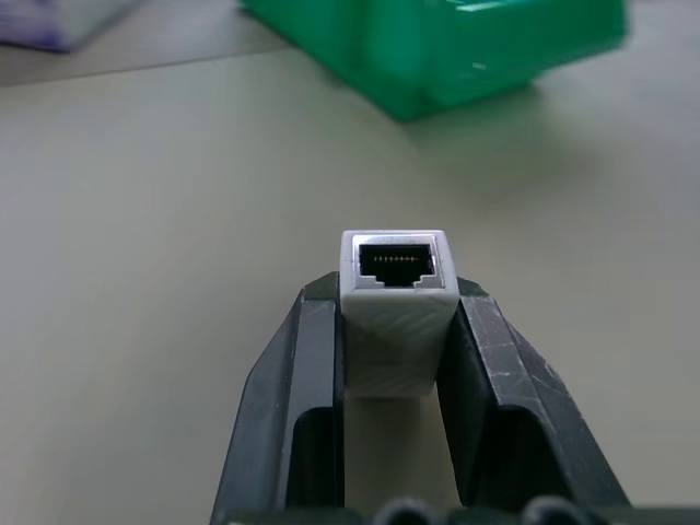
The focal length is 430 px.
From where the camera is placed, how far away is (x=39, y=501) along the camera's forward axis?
8.0cm

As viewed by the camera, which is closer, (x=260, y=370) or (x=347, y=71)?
(x=260, y=370)

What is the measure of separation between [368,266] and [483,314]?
0.074 feet

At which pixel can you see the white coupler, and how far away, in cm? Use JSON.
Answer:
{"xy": [394, 290], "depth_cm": 7.4}

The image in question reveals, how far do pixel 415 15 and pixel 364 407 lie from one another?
12.9 centimetres

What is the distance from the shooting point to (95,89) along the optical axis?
17.4 cm

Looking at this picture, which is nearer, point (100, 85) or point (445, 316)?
point (445, 316)

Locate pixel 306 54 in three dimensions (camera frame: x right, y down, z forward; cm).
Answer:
(-2.1, -10.4, 21.2)

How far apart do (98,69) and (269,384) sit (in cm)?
18.5

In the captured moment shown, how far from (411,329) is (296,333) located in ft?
0.068

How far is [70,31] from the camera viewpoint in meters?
0.181

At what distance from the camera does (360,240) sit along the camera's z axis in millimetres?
82

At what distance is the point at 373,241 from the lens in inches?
3.19

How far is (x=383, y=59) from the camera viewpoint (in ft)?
0.550

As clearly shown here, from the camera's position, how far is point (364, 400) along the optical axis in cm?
9.4

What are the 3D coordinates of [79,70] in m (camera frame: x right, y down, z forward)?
(-0.115, -0.083, 0.181)

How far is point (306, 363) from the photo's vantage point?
64 mm
